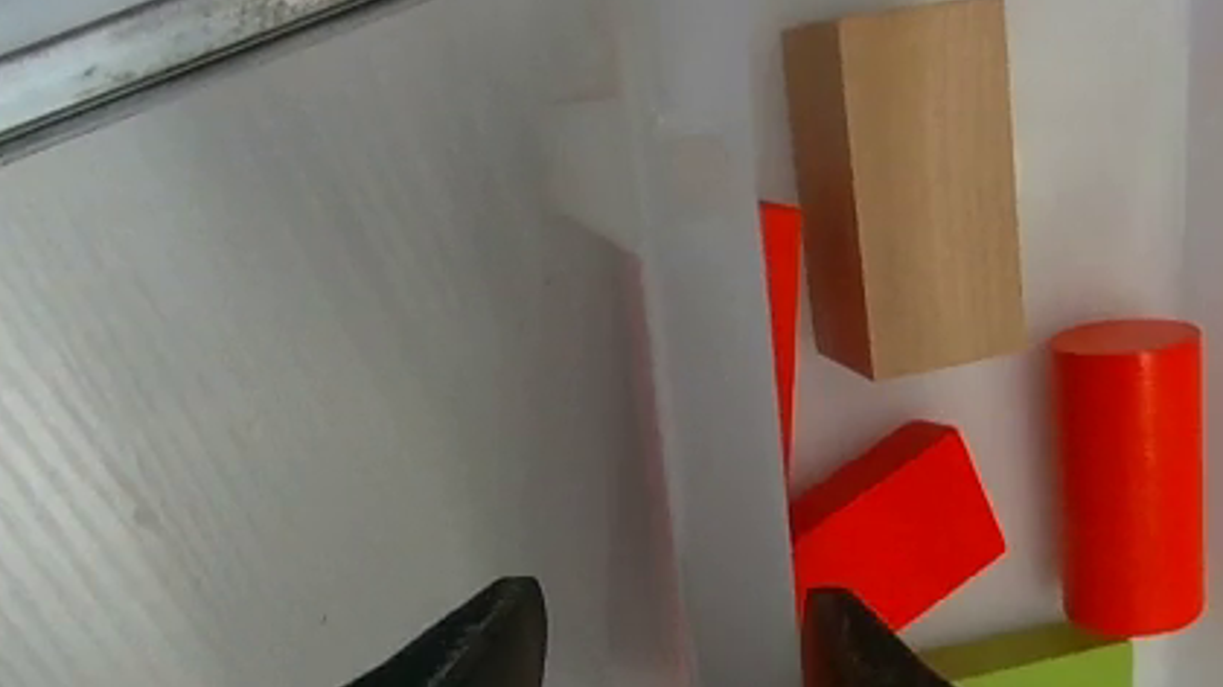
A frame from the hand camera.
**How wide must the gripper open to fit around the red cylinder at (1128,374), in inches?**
0.9 in.

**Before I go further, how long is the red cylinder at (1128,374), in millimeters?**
57 mm.

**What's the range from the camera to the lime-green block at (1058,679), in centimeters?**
20.9 cm.

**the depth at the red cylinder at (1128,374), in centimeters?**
19.1 cm.

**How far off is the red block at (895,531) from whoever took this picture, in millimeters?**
187 mm.

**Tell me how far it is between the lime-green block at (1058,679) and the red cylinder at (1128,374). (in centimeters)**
5.8 cm.

